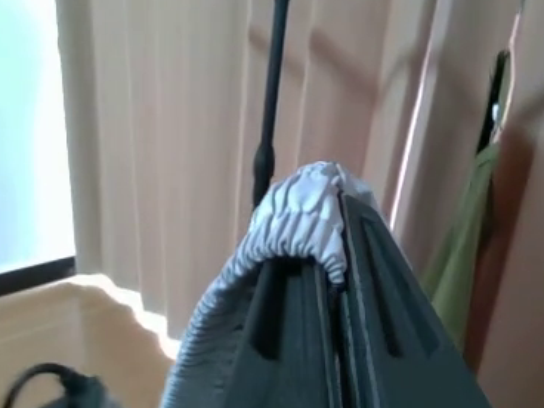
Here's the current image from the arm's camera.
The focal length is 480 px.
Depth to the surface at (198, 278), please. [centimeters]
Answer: approx. 112.9 centimeters
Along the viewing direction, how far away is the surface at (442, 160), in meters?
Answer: approx. 0.649 meters
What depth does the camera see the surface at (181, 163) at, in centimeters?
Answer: approx. 103.1 centimeters
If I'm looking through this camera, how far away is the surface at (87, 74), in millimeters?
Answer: approx. 1167 millimeters
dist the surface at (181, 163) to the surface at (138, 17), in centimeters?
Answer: approx. 30.2 centimeters
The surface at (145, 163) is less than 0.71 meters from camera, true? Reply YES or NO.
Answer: NO
